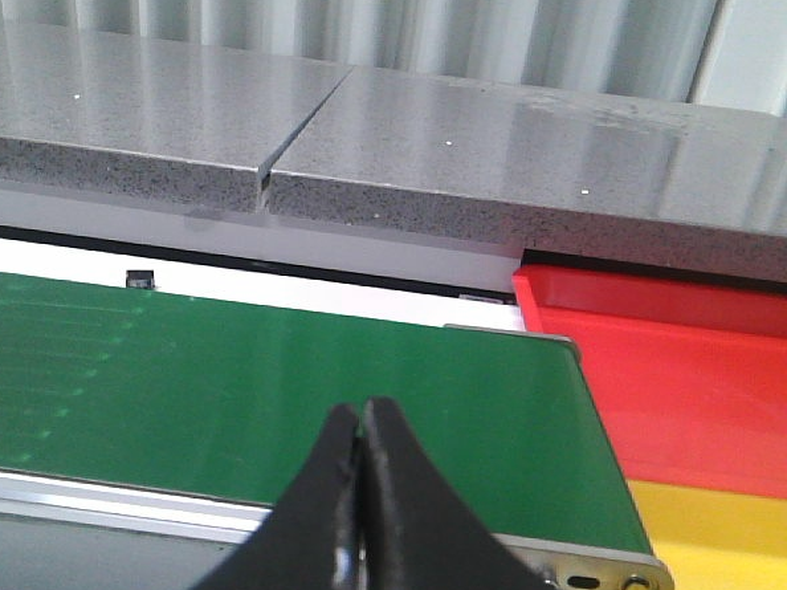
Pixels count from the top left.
Would pulling the yellow tray at (721, 541) to the left bring it closer to the centre of the photo?
A) yes
B) no
=> A) yes
Seen through the back of a slide of this image, which side holds the yellow tray at (721, 541), right or left?
A) right
B) left
=> B) left
